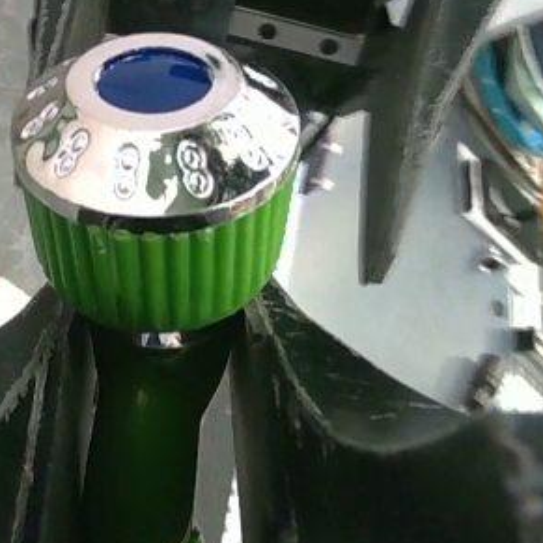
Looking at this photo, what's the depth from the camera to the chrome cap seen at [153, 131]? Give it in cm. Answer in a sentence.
It's about 8.7 centimeters away.

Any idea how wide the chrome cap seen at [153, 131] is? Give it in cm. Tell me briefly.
Around 3.7 centimeters across.

